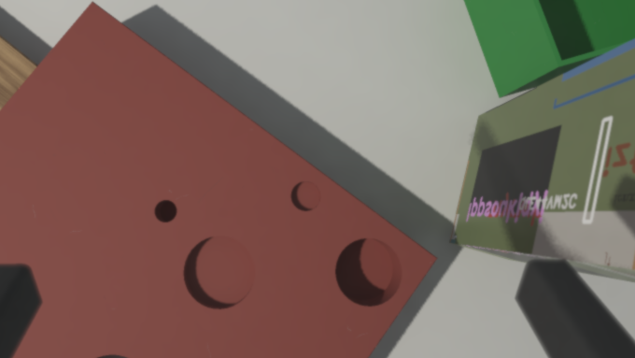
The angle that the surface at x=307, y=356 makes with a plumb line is 90°.
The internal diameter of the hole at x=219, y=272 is 3.3 centimeters.
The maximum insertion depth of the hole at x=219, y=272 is 0.6 centimeters.
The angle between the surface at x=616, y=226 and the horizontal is 90°.
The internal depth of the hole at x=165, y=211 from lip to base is 1.2 centimeters.
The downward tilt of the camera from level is 83°.
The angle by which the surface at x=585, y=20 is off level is 0°.
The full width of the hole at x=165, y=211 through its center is 1.1 centimeters.
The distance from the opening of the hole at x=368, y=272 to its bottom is 1.8 centimeters.
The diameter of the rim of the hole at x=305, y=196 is 1.4 centimeters.
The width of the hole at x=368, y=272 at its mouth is 3.1 centimeters.
